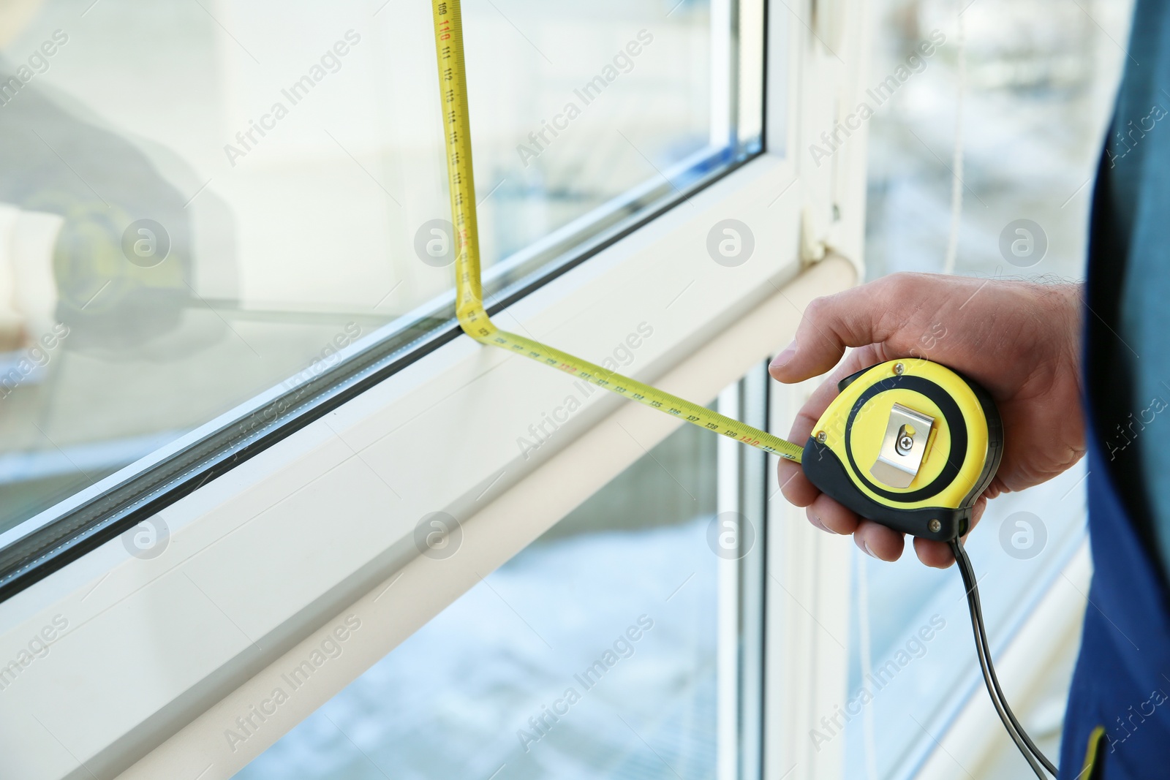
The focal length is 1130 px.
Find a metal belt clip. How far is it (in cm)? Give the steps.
Location: (902, 447)
Opposite edges: (889, 485), (914, 411)
Span in the image = sqrt((914 - 889)^2 + (485 - 411)^2) = 78 px
Physical span: about 2.7 cm
Depth = focal length * physical span / span in the image = 1130 * 2.7 / 78 = 39.1 cm
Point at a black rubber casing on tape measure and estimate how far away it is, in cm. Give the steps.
Location: (898, 516)
Opposite edges: (813, 483), (998, 464)
Span in the image = sqrt((998 - 813)^2 + (483 - 464)^2) = 186 px
Physical span: about 6.5 cm
Depth = focal length * physical span / span in the image = 1130 * 6.5 / 186 = 39.5 cm
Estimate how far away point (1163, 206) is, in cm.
23.5
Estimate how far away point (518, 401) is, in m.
0.42
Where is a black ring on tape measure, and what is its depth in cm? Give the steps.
Location: (948, 415)
Opposite edges: (908, 376), (921, 499)
Span in the image = sqrt((921 - 908)^2 + (499 - 376)^2) = 124 px
Physical span: about 4.1 cm
Depth = focal length * physical span / span in the image = 1130 * 4.1 / 124 = 37.4 cm
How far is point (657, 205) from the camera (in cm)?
50.7
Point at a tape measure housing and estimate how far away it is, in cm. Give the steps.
Location: (940, 450)
Opposite edges: (806, 444), (1000, 450)
Span in the image = sqrt((1000 - 806)^2 + (450 - 444)^2) = 194 px
Physical span: about 6.6 cm
Depth = focal length * physical span / span in the image = 1130 * 6.6 / 194 = 38.4 cm
